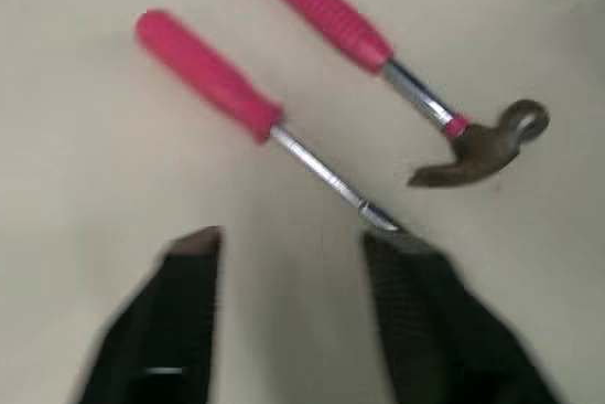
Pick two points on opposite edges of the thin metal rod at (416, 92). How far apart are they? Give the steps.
Physical size ~ 4.2 cm
Endpoints: (386, 65), (449, 122)
Size in the image = sqrt((449 - 386)**2 + (122 - 65)**2) = 85 px
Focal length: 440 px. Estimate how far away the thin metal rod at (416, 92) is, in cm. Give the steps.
Distance = focal length * physical size / size in the image = 440 * 4.2 / 85 = 21.7 cm
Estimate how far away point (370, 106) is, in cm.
21.6
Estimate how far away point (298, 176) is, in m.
0.198
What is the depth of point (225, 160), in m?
0.202
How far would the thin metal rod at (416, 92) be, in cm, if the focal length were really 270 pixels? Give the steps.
Distance = focal length * physical size / size in the image = 270 * 4.2 / 85 = 13.3 cm
